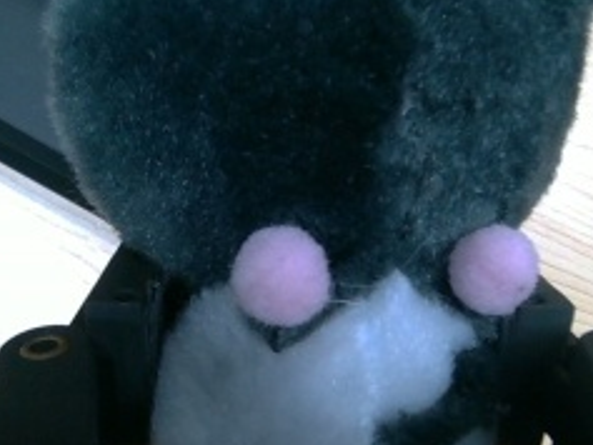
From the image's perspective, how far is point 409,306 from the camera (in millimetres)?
72

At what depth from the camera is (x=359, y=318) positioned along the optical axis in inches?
2.75

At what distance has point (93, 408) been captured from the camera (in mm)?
59

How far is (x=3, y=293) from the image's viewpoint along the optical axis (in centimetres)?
22.9

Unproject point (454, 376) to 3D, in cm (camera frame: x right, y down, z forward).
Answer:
(2.1, 2.1, 7.5)

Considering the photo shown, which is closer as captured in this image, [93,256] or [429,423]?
[429,423]

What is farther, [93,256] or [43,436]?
[93,256]

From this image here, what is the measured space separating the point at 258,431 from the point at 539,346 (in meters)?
0.041

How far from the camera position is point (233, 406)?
0.235ft

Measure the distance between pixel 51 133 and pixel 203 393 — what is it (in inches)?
7.34

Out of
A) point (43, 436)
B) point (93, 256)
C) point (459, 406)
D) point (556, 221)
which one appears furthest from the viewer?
point (556, 221)

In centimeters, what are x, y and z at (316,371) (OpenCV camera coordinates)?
(0.2, 1.9, 6.9)

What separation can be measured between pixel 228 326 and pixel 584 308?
245 mm

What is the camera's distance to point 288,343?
70mm

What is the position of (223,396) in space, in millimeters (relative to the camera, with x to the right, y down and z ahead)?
(-10, 24, 72)

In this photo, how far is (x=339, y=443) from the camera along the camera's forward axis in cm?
6.8

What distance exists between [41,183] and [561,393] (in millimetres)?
210

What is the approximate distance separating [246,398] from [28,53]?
20.4cm

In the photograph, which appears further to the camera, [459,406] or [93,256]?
[93,256]

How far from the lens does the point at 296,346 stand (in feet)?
0.230

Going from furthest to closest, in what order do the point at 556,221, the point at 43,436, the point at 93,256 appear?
the point at 556,221, the point at 93,256, the point at 43,436

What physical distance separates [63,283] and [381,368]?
19.8cm

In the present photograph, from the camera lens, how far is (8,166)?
222 millimetres
